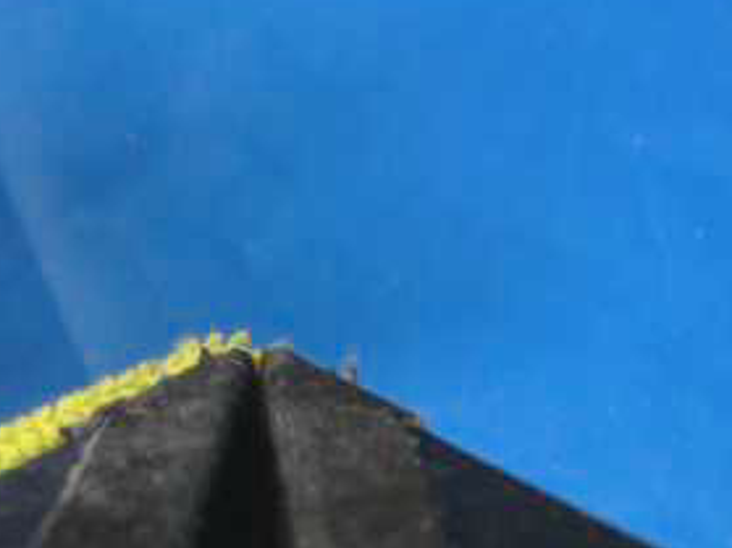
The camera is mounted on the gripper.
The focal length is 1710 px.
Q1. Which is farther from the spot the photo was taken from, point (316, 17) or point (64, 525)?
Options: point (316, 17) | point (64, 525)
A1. point (316, 17)

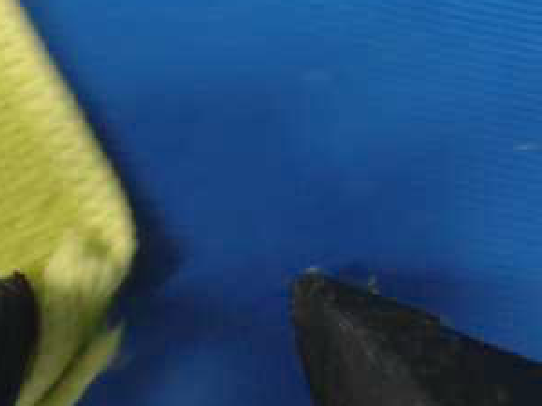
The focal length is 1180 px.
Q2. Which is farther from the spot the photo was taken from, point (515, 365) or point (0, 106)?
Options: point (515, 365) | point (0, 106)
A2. point (0, 106)

